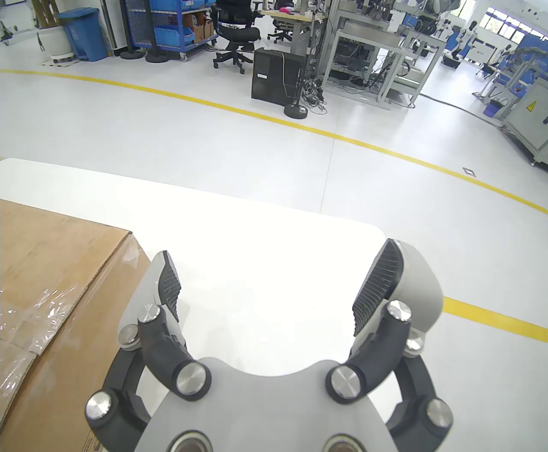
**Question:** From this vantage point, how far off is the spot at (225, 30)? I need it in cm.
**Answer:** 242.5

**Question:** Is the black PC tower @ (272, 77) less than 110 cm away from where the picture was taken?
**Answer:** no

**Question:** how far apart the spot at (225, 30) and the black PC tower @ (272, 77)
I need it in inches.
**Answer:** 43.8

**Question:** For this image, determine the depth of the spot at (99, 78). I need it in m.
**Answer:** 2.167

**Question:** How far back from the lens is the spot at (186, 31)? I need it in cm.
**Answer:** 261.4

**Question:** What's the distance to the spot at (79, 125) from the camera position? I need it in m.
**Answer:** 1.595

